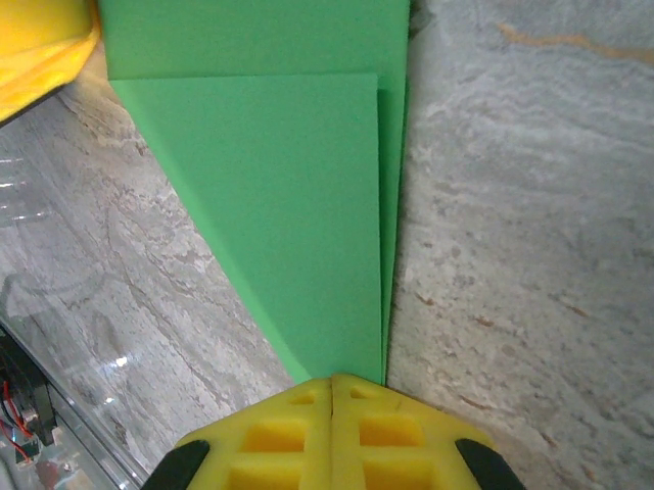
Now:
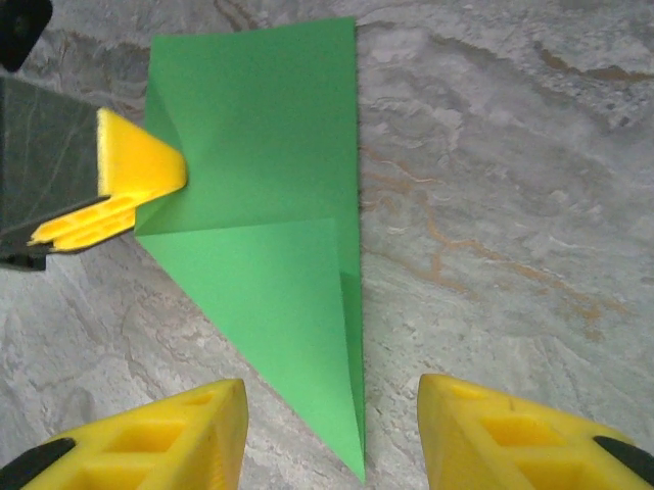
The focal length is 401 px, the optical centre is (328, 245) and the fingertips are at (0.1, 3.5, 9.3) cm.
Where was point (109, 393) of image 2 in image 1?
[125, 323]
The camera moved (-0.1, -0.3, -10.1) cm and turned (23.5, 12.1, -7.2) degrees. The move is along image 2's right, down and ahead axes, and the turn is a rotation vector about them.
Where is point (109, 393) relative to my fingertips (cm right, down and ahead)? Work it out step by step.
Same point in image 1: (125, 323)
Lens distortion: small
Without the rotation = (125, 323) rotated by (-23.5, -12.1, 7.2) degrees = (-78, 508)
Parallax in x = -78 - 109 = -187 px
Pixels from centre = -78 - 328 = -406 px
Depth = (focal length × move right - pixels from centre × move ahead) / parallax = (401 × (-0.1) - (-406) × (-10.1)) / (-187) = (-40.1 - 4100.6) / (-187) = -4140.7 / (-187) = 22.1 cm
Right of the camera ≈ -12.2 cm
Down from the camera ≈ 8.3 cm
From the fingertips = (right, down, depth) - fingertips = (-12.2, 8.3, 22.1) - (0.1, 3.5, 9.3) = (-12.3, 4.8, 12.8) cm
Between the fingers? no
